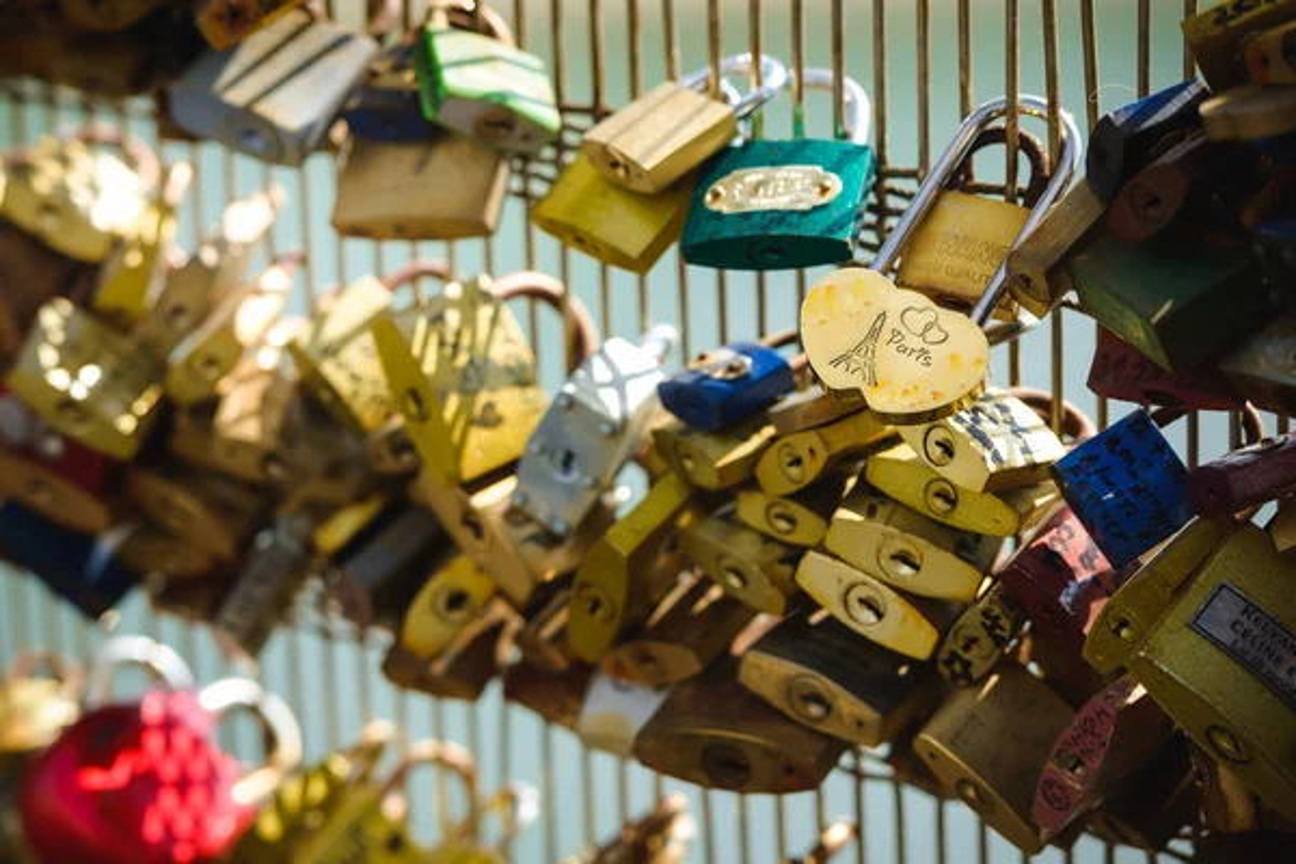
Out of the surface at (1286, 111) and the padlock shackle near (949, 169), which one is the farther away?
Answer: the padlock shackle near (949, 169)
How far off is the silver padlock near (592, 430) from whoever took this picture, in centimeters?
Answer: The camera is 65.8 cm from the silver padlock near (592, 430).
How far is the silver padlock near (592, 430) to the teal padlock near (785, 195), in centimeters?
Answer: Just about 8.4 cm.
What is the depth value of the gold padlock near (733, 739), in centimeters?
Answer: Depth: 66.4 cm.
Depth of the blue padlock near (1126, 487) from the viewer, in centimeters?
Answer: 57.9 cm, roughly.
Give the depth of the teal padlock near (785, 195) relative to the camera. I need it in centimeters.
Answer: 62.4 cm or so.
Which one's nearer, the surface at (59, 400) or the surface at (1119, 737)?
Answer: The surface at (1119, 737) is the nearer one.
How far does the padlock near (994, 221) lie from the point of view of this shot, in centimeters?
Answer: Somewhere near 60.2 cm.
